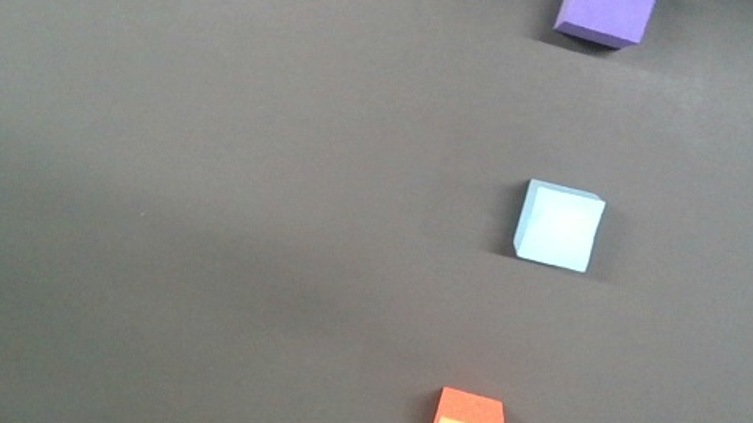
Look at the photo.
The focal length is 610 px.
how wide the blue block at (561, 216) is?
Approximately 6.1 centimeters
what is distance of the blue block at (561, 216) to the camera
Approximately 49.6 centimeters
